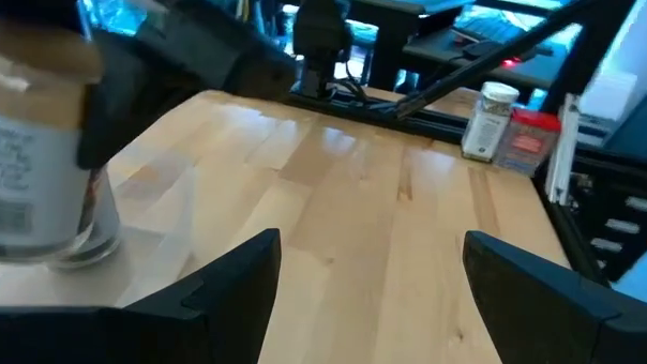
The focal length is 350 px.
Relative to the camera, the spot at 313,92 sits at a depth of 574 millimetres.
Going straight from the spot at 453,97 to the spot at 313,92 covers 303 millimetres.
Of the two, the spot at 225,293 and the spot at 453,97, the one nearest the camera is the spot at 225,293.
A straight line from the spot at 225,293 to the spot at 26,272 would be 290 millimetres long.
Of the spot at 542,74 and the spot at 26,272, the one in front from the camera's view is the spot at 26,272.
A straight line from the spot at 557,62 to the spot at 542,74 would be 136 millimetres long.
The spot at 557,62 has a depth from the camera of 806 millimetres.
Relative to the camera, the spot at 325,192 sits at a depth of 397 millimetres.
